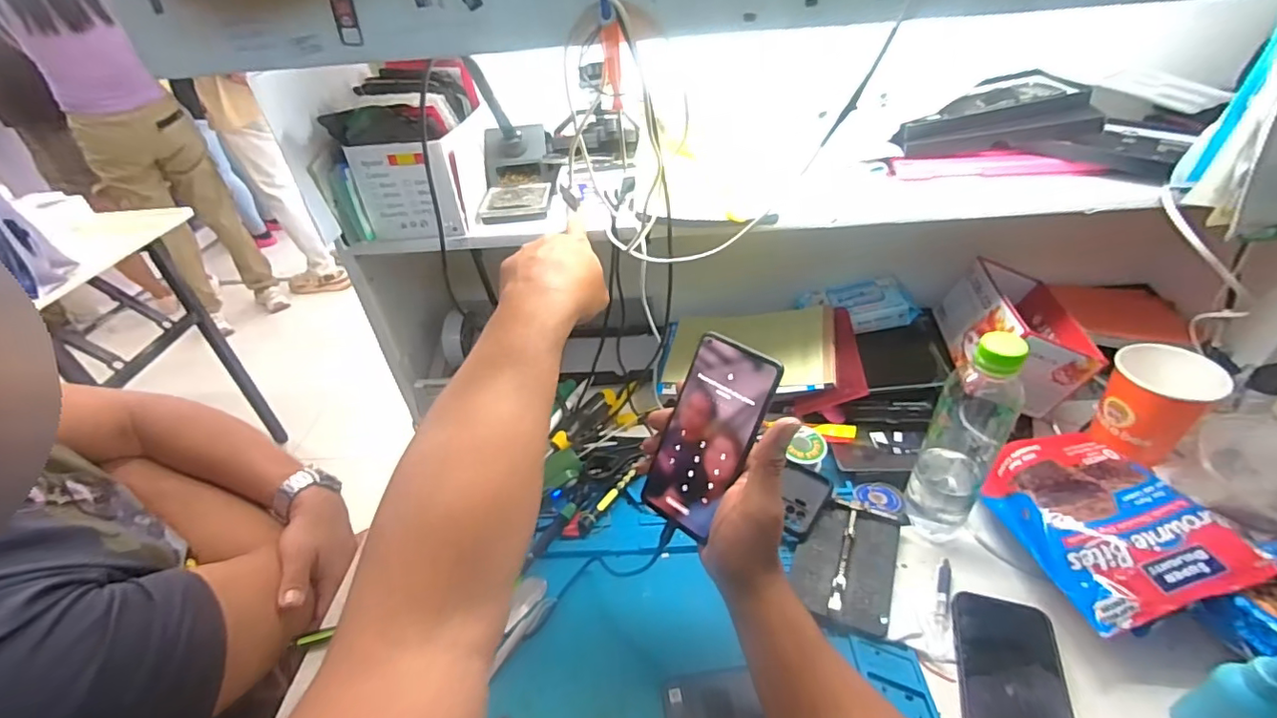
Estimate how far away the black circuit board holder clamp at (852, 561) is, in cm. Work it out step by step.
Edge pixels: (868, 511), (838, 628)
Actual size across the line of sight ≈ 11.7 cm
Size in the image = √((868 − 838)² + (628 − 511)²) = 121 px
Focal length ≈ 550 px
Depth = focal length × actual size ÷ size in the image = 550 × 11.7 ÷ 121 = 53.2 cm
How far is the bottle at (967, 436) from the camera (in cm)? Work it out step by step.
Edge pixels: (1015, 333), (918, 530)
Actual size across the line of sight ≈ 19.9 cm
Size in the image = √((1015 − 918)² + (530 − 333)²) = 220 px
Depth = focal length × actual size ÷ size in the image = 550 × 19.9 ÷ 220 = 49.8 cm
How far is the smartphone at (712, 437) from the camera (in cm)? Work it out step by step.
Edge pixels: (748, 346), (673, 522)
Actual size across the line of sight ≈ 15.1 cm
Size in the image = √((748 − 673)² + (522 − 346)²) = 191 px
Depth = focal length × actual size ÷ size in the image = 550 × 15.1 ÷ 191 = 43.5 cm
